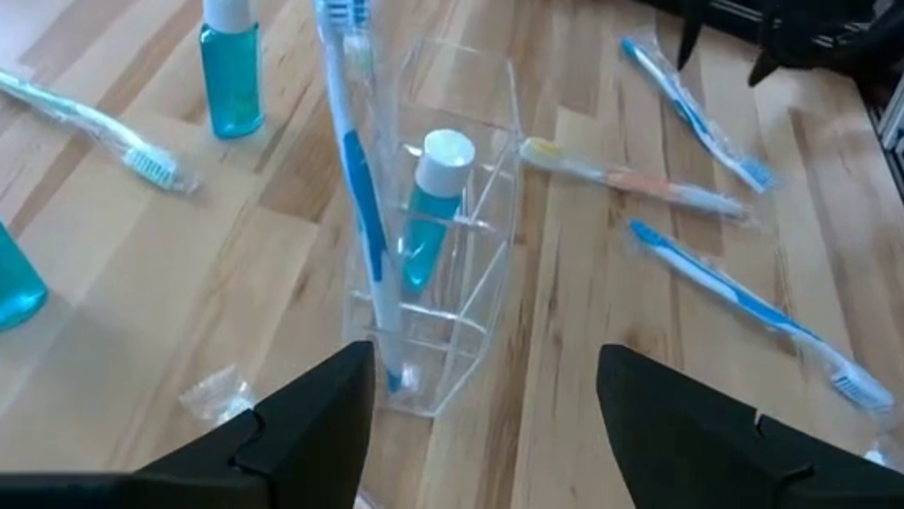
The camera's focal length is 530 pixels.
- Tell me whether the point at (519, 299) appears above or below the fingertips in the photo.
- In the photo, the point at (519, 299) is above the fingertips.
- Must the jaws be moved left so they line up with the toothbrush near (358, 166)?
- Yes
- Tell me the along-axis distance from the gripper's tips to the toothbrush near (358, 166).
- About 106 mm, forward only.
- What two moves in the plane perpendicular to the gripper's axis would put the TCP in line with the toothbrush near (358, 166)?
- The gripper should go 42 mm to the left and 28 mm up.
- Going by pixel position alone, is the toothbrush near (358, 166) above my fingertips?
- Yes.
